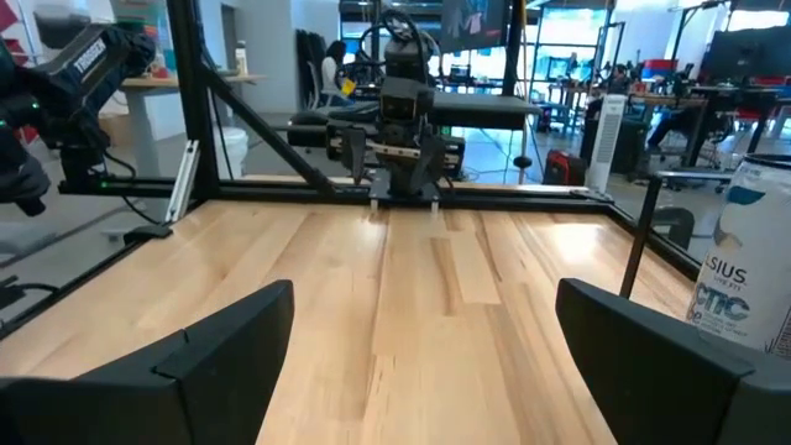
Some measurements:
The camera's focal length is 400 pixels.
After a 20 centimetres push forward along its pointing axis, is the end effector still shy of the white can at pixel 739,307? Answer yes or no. No.
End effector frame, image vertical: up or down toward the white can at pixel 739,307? Down.
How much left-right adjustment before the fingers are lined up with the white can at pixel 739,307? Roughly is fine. 17 centimetres to the right.
